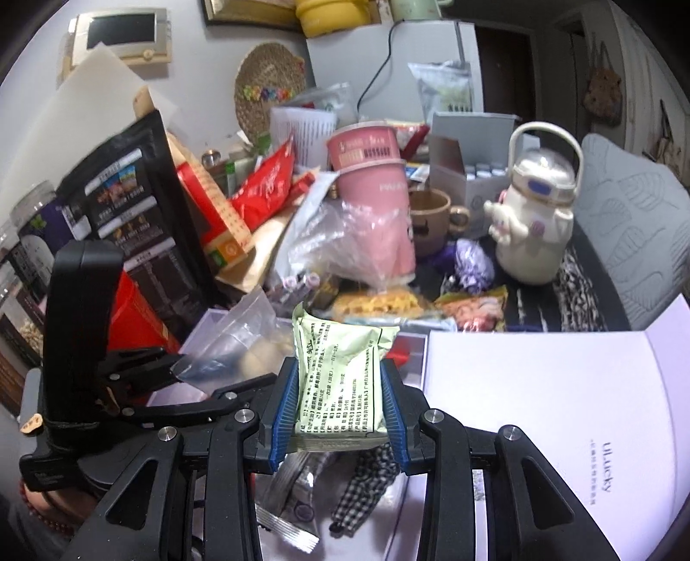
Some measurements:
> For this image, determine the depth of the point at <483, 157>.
About 14.2 inches.
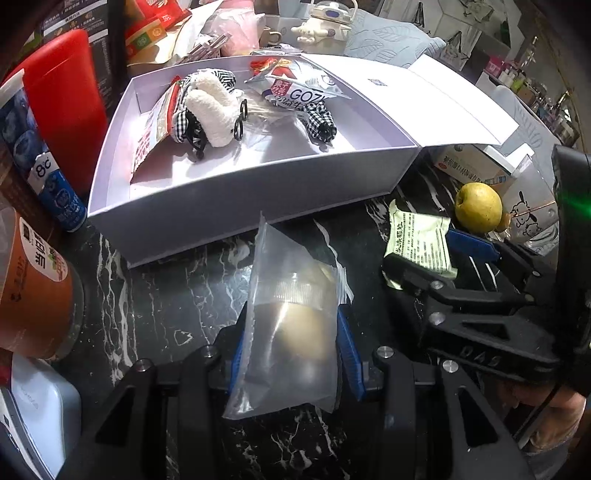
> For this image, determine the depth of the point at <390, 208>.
About 7.2 inches.
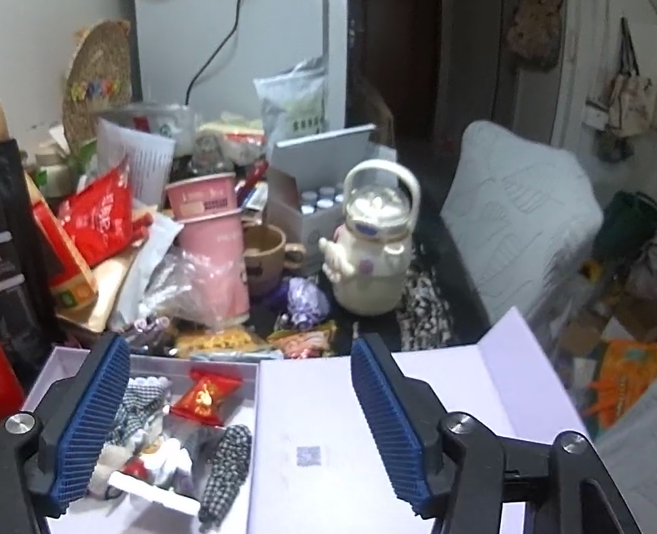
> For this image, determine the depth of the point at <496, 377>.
About 14.7 inches.
